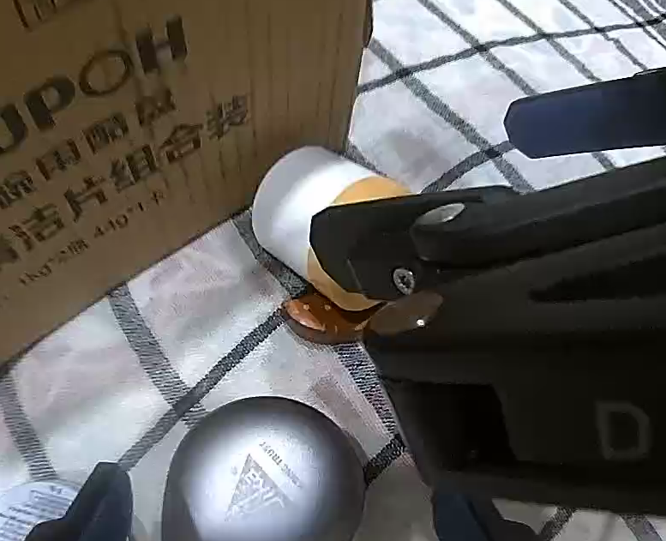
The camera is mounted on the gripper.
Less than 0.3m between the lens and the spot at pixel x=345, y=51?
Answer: Yes.
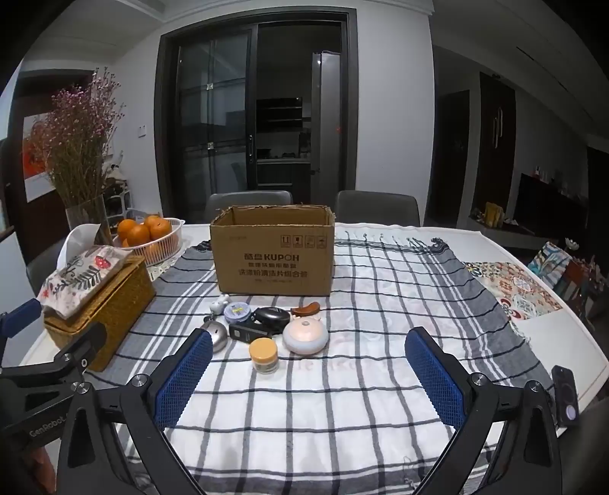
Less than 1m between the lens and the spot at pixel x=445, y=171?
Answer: No.
